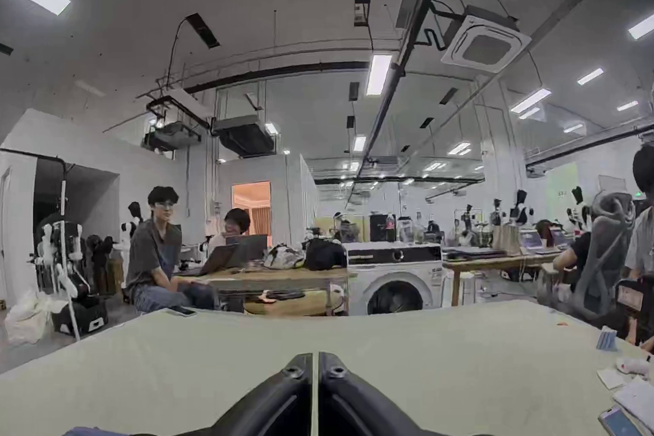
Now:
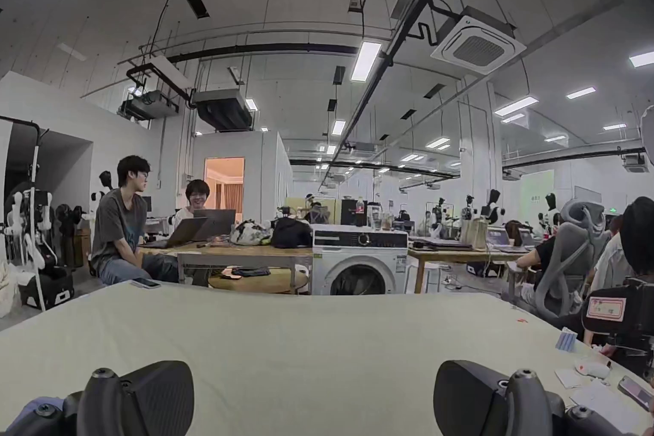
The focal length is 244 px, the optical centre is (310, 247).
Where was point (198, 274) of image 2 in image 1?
[233, 300]
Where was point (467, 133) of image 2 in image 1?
[487, 135]
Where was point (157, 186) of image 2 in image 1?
[186, 214]
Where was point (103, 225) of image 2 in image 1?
[138, 255]
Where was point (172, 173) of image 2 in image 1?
[200, 200]
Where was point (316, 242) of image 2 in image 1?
[350, 262]
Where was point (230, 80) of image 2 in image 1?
[248, 106]
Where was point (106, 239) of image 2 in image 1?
[141, 268]
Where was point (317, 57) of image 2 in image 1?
[331, 76]
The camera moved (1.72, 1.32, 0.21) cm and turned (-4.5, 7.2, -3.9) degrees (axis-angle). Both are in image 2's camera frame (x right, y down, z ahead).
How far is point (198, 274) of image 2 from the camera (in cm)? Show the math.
Same point in image 1: (233, 300)
Lens distortion: too large to triangulate
Depth by eye: about 169.9 cm
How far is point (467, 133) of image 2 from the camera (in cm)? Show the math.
Same point in image 1: (487, 135)
Lens distortion: too large to triangulate
Depth by eye: about 544.2 cm
